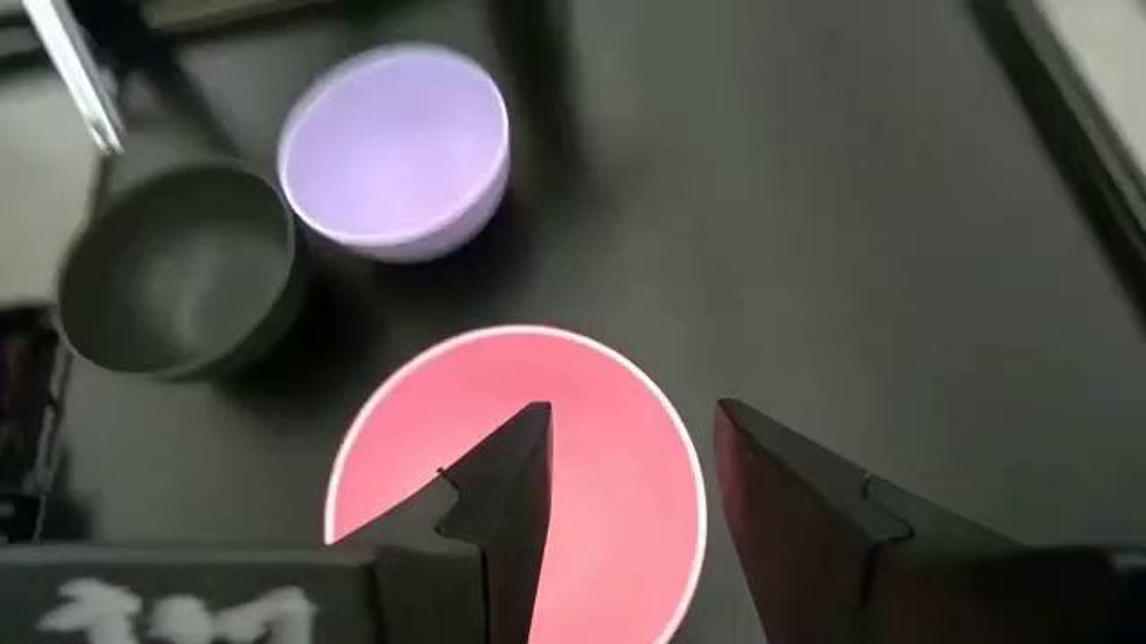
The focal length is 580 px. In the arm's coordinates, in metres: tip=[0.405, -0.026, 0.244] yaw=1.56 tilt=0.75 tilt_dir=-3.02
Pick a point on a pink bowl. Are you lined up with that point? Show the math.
Pink bowl: at (631, 517)
Spot straight below the gripper: (646, 508)
Gap right in the picture ≈ -0.007 m
Gap up in the picture ≈ -0.004 m
Picture right, in the arm's axes = (cos(yaw), sin(yaw)) = (cos(1.56), sin(1.56)) = (0.011, 1.000)
Picture up, in the arm's axes = (-sin(yaw), cos(yaw)) = (-1.000, 0.011)
Move = gap right × picture right + gap up × picture up = -0.007 × (0.011, 1.000) + (-0.004) × (-1.000, 0.011) = (0.004, -0.007) m
New position = tip + move = (0.405, -0.026) + (0.004, -0.007) = (0.409, -0.033) m
Length of the move = √(0.004² + (-0.007)²) = 0.008 m
Lined up (within 0.02 m)? 0.008 < 0.02, so yes
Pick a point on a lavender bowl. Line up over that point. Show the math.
Lavender bowl: at (396, 135)
Spot straight below the gripper: (646, 508)
Gap right in the picture ≈ -0.164 m
Gap up in the picture ≈ 0.253 m
Picture right, in the arm's axes = (cos(yaw), sin(yaw)) = (cos(1.56), sin(1.56)) = (0.011, 1.000)
Picture up, in the arm's axes = (-sin(yaw), cos(yaw)) = (-1.000, 0.011)
Move = gap right × picture right + gap up × picture up = -0.164 × (0.011, 1.000) + 0.253 × (-1.000, 0.011) = (-0.255, -0.161) m
New position = tip + move = (0.405, -0.026) + (-0.255, -0.161) = (0.150, -0.187) m
Length of the move = √((-0.255)² + (-0.161)²) = 0.302 m
Already lined up (within 0.02 m)? 0.302 ≥ 0.02, so no
